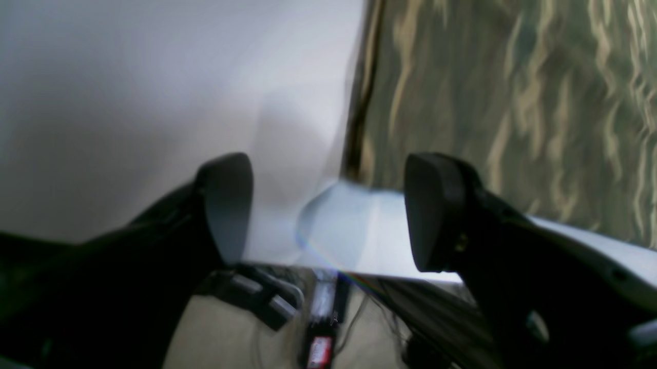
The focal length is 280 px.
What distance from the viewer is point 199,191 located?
0.243ft

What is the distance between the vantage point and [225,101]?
0.382ft

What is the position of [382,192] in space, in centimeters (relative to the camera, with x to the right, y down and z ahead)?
(2.6, 0.3, 14.7)

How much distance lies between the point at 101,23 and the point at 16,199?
0.07m

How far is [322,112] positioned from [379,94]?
0.113ft

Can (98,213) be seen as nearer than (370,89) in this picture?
Yes

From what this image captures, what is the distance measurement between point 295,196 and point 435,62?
11.3 centimetres

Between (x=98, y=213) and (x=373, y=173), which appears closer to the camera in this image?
(x=98, y=213)

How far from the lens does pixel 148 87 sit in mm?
107

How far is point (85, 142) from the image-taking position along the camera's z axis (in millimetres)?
100

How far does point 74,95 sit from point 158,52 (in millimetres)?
33

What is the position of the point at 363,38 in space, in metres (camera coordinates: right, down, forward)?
(0.015, -0.075, 0.140)

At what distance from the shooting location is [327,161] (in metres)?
0.13

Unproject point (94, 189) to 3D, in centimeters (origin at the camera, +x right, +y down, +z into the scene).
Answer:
(-8.7, 0.1, 10.0)

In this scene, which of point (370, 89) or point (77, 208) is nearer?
point (77, 208)

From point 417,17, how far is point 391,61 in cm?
3.3

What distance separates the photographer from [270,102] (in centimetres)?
12.3

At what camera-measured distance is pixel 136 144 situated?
105 millimetres

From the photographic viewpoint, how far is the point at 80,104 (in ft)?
0.33

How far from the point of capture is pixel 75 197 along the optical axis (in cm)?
9.8
